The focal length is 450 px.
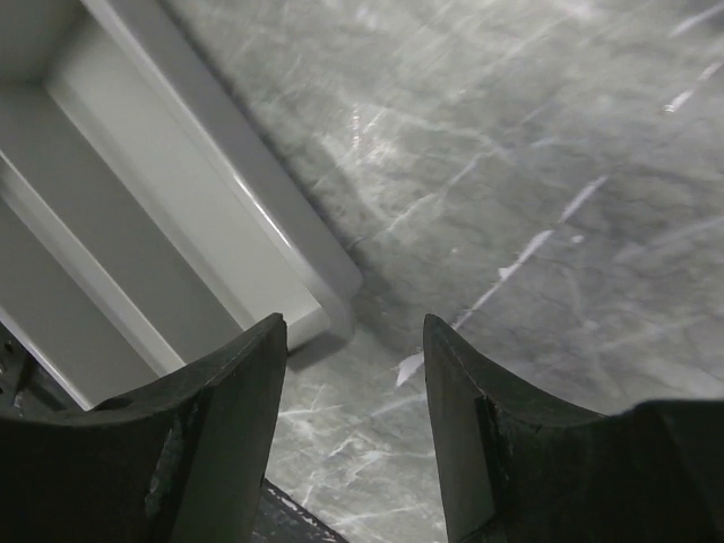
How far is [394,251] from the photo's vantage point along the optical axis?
0.526ft

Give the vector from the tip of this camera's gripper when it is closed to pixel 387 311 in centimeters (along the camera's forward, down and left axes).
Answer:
(2.2, -0.2, -1.2)

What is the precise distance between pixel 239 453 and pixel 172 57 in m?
0.115

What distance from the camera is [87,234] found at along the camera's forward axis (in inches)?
6.47

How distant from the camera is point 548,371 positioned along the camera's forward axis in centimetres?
16.1

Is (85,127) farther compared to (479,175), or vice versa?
(85,127)

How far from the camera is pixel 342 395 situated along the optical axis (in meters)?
0.195

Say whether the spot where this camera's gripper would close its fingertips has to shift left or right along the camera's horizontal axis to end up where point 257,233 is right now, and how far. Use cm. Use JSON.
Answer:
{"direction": "left", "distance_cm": 3.9}

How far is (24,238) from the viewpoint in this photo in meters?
0.211

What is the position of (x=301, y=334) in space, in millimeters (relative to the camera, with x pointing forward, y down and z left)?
(167, 24, 26)

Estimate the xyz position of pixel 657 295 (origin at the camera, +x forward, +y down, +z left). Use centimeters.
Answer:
(14.0, 0.8, -9.1)

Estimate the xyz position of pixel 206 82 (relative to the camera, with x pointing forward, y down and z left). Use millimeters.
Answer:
(145, -62, 54)

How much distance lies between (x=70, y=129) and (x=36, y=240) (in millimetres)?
69

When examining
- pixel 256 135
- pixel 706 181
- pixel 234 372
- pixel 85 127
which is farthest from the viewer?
pixel 85 127

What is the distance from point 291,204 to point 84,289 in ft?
0.458

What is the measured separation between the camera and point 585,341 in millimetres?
153

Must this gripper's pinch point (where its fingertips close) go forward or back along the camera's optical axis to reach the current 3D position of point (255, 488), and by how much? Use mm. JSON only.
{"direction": "back", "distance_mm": 43}

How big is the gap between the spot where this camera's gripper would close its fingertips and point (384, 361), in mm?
38

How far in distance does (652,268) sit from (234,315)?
0.523 ft

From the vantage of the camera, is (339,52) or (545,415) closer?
(545,415)

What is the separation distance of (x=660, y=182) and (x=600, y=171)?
1.7 cm

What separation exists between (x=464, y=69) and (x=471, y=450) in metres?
0.107

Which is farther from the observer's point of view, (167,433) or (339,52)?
(339,52)

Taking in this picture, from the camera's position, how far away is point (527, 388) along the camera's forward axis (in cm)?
8.5

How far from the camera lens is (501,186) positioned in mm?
141

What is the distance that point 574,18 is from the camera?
0.118m

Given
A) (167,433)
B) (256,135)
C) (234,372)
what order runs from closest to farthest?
(167,433), (234,372), (256,135)
